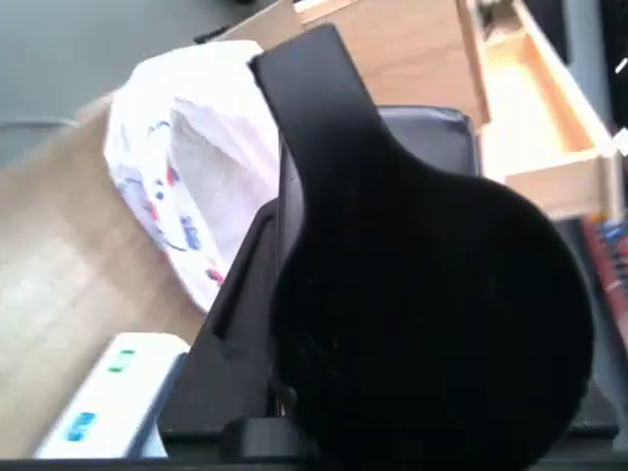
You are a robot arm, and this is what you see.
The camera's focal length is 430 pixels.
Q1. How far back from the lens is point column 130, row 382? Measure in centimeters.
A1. 26.6 centimeters.

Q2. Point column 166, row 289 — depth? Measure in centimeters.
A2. 37.5 centimeters.

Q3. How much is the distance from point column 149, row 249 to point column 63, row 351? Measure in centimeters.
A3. 10.7 centimeters.

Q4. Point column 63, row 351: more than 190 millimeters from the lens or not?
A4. Yes.

